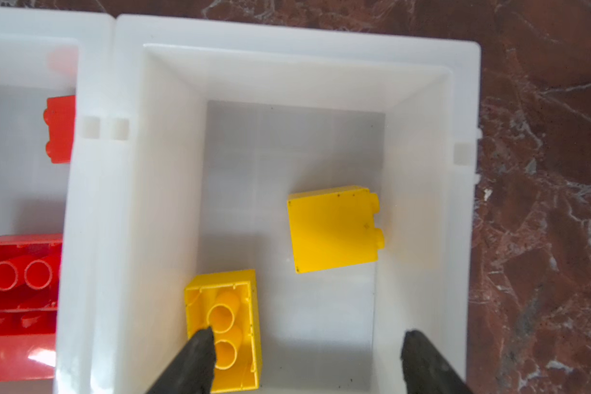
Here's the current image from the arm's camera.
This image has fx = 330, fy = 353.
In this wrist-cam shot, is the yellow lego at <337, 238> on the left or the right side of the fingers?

Right.

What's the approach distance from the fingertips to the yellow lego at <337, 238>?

Approximately 57 millimeters.

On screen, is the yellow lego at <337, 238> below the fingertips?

No.

